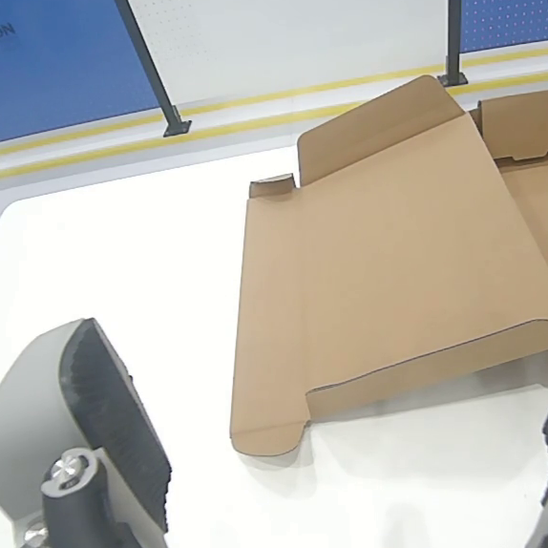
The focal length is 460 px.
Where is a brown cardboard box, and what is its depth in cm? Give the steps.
Location: (396, 273)
Edge pixels: (238, 308), (513, 203)
Apparent span = √((513 − 238)² + (308 − 203)²) = 294 px
Real span ≈ 26.7 cm
Depth = focal length × real span ÷ apparent span = 460 × 26.7 ÷ 294 = 41.8 cm
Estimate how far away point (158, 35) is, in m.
2.120
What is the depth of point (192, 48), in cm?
217.3
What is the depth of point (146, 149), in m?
2.317
